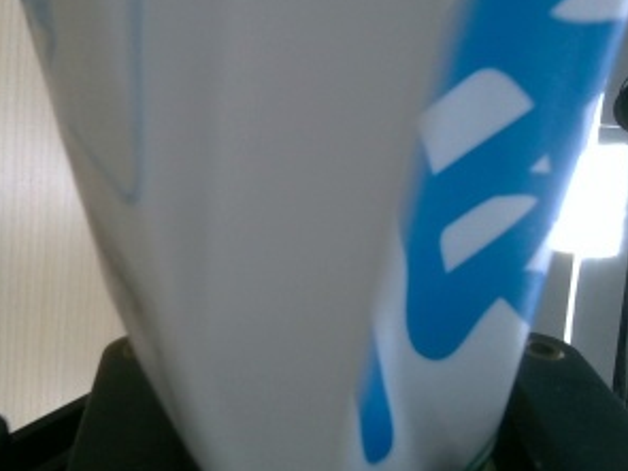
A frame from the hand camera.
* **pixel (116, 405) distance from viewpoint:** 6 centimetres
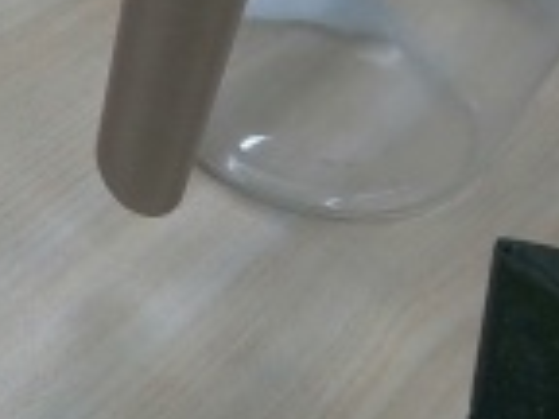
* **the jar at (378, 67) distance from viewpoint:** 21 centimetres
